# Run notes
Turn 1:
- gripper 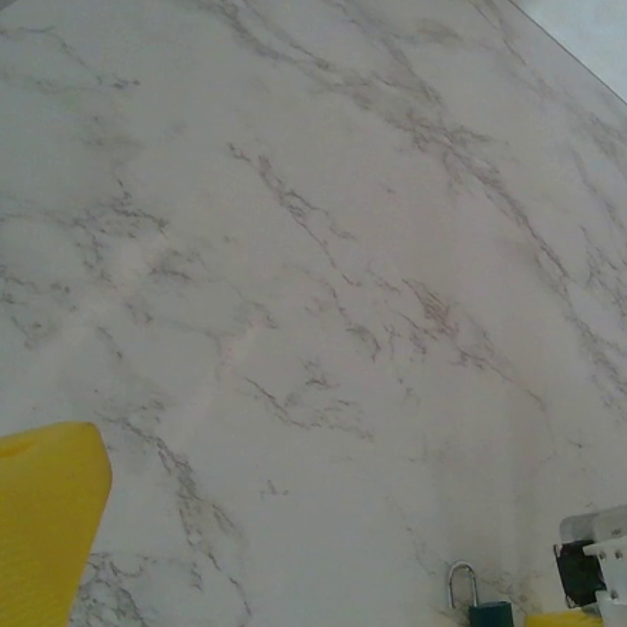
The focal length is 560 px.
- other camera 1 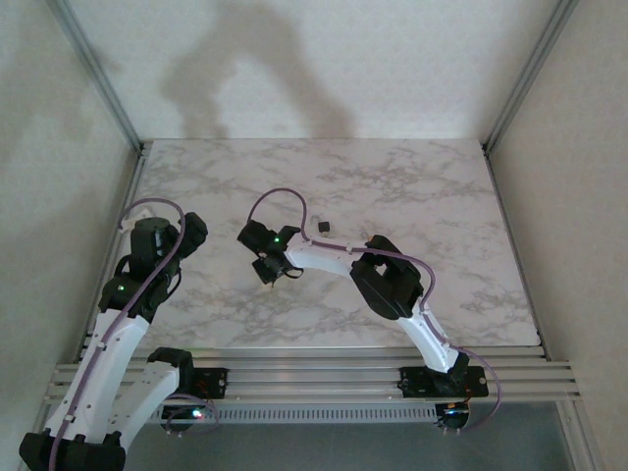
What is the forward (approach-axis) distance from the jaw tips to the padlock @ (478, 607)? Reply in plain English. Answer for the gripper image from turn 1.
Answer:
For the fingertips to be even with the padlock @ (478, 607), the arm must advance 11.2 cm.
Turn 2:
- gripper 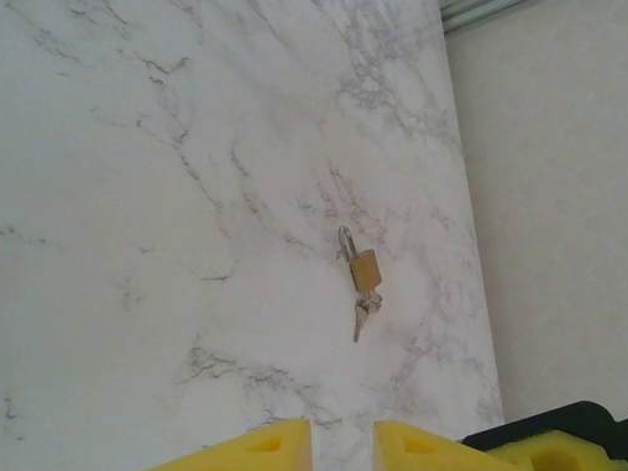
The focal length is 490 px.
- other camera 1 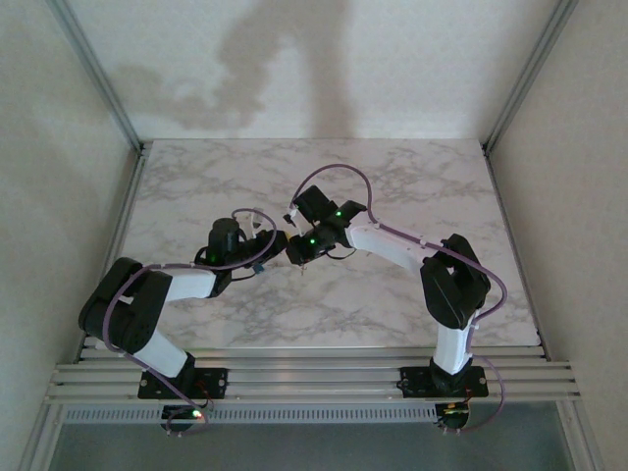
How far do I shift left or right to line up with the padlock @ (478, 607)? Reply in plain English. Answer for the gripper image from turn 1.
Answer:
Measured left/right from the fingertips, the padlock @ (478, 607) sits 5.0 cm to the right.
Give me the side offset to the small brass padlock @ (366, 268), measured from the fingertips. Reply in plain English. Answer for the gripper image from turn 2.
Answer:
With respect to the gripper tips, the lateral displacement of the small brass padlock @ (366, 268) is 1.4 cm to the right.
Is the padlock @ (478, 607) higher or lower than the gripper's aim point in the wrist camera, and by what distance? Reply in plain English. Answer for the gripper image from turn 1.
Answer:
The vertical component of the padlock @ (478, 607)'s offset from the gripper axis, in the wrist image, is 23.8 cm down.
